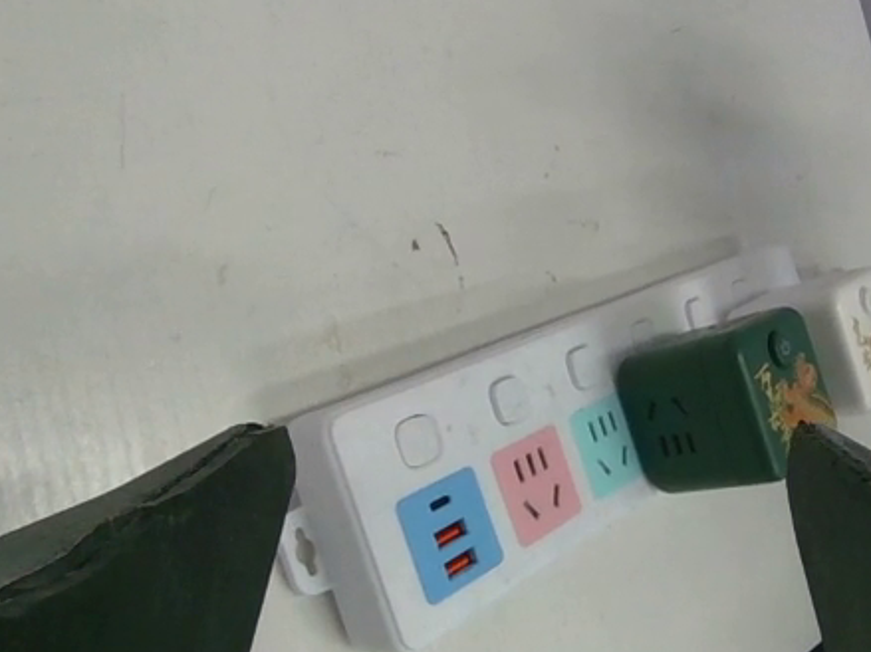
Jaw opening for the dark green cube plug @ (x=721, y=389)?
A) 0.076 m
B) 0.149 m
A
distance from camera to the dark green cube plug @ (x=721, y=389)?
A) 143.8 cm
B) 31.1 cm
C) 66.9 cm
B
